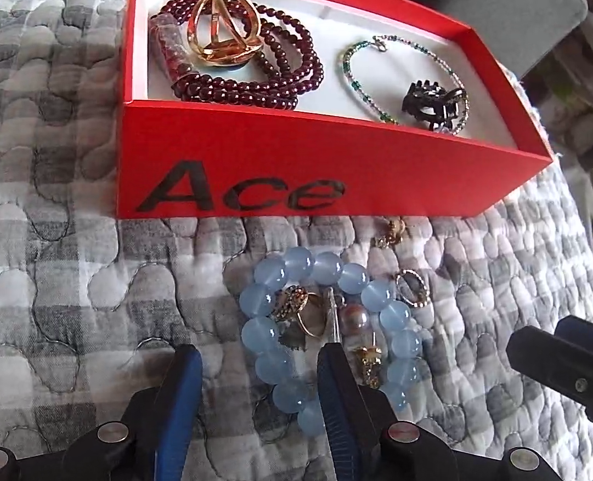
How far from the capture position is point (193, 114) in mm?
91

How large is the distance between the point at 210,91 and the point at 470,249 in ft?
0.489

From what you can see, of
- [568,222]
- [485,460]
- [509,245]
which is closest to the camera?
[485,460]

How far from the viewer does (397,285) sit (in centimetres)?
16.4

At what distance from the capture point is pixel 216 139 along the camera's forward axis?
10.2cm

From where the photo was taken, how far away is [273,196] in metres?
0.139

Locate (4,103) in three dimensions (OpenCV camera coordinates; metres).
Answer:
(-0.115, -0.056, 0.123)

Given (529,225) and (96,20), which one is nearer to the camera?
(96,20)

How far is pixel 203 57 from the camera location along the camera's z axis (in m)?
0.121

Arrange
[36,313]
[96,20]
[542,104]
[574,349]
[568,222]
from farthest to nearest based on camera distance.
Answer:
[542,104] > [568,222] > [96,20] > [574,349] > [36,313]

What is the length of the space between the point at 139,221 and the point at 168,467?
8.5 cm

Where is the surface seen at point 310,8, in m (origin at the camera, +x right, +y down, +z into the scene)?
(0.008, -0.103, 0.158)

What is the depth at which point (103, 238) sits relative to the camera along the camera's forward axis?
0.122 meters

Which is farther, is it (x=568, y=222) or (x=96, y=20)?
(x=568, y=222)

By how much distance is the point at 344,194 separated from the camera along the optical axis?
149 millimetres

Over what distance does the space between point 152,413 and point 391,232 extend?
12.4 cm

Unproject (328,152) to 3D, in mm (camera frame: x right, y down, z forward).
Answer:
(10, -27, 119)

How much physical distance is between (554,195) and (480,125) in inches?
5.92

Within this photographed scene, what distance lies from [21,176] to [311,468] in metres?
0.141

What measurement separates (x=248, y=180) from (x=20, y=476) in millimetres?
103

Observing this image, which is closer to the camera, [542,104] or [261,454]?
[261,454]

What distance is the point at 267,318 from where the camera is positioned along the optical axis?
133 mm

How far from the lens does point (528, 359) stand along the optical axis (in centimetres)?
13.4
